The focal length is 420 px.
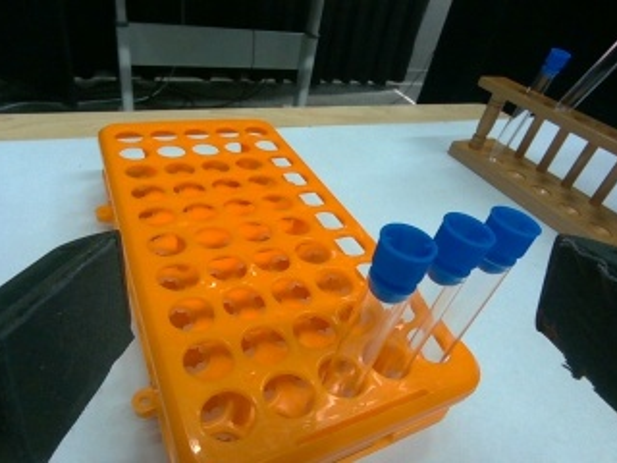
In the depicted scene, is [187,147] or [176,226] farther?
[187,147]

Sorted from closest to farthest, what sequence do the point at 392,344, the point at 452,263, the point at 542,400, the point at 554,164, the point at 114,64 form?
the point at 452,263, the point at 392,344, the point at 542,400, the point at 554,164, the point at 114,64

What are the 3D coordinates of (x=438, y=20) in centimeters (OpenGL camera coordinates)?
(79.4, 129.3, -258.4)

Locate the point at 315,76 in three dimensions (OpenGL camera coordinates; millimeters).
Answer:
(36, 891, -2409)

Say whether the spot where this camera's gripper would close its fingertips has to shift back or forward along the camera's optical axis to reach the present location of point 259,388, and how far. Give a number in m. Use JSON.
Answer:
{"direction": "forward", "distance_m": 0.033}

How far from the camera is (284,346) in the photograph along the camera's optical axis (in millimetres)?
166

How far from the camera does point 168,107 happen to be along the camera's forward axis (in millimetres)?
1856

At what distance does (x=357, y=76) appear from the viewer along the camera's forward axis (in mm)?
2557

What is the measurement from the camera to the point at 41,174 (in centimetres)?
29.8

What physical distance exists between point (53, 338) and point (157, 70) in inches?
87.42

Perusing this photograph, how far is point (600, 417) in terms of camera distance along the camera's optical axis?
0.744 feet

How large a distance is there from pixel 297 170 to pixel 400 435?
0.166 metres

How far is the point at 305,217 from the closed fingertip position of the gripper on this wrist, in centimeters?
12.3

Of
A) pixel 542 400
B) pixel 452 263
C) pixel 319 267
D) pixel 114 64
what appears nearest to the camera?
pixel 452 263

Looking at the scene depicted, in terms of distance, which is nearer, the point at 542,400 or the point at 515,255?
the point at 515,255

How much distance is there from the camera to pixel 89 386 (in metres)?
0.072

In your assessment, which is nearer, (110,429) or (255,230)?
(110,429)

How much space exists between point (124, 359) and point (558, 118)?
378mm

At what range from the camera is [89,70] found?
1.922 metres

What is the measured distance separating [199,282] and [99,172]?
0.186 meters

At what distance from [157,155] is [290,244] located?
11.0 centimetres

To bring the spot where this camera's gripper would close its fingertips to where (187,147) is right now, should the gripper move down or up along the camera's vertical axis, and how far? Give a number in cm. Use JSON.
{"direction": "up", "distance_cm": 6.3}

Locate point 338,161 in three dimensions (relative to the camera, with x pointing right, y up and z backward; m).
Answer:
(0.028, 0.067, -0.403)

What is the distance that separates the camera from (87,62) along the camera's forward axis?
1900 mm

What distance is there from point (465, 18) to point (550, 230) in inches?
49.54

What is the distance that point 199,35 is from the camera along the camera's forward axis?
1592 millimetres

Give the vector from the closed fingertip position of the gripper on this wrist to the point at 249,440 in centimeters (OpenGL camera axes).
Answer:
(-2.4, -5.9, -1.8)
